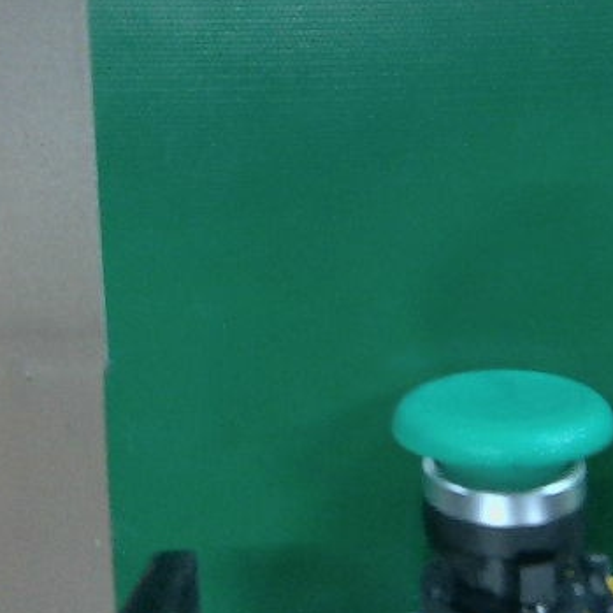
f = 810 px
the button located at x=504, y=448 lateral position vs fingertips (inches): right: 0.4
